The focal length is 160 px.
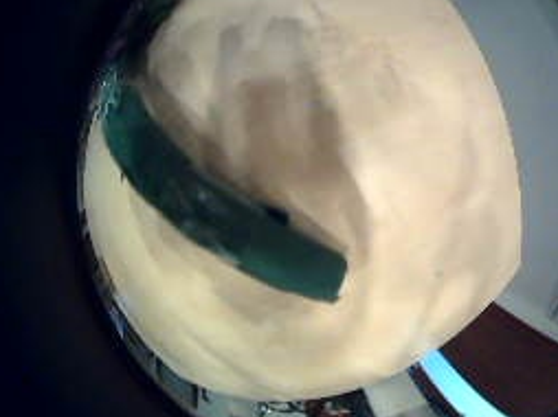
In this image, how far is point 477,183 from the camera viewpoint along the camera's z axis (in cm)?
7.1

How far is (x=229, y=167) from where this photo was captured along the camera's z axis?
120 millimetres

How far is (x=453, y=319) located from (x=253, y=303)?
24.6 cm

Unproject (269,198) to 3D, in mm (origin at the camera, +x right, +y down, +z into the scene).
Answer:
(-7, -6, 119)

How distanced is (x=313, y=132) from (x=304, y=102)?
22mm

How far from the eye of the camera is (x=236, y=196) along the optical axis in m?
0.10

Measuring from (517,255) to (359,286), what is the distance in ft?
0.93

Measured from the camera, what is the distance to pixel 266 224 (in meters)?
0.10

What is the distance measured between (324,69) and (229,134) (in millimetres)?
78

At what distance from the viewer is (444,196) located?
8.5 centimetres

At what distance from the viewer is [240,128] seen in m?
0.11

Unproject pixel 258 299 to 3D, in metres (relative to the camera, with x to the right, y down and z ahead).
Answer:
(-0.025, 0.077, 0.146)

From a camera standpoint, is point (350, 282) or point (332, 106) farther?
point (350, 282)

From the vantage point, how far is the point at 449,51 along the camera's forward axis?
0.153ft

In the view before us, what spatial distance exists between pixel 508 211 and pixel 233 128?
301mm

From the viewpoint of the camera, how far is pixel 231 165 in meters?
0.12

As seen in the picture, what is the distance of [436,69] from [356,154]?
0.11 m

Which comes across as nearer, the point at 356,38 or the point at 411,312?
the point at 356,38

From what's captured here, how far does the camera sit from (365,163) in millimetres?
96

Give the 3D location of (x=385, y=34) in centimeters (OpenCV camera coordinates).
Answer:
(6.0, -13.7, 6.5)
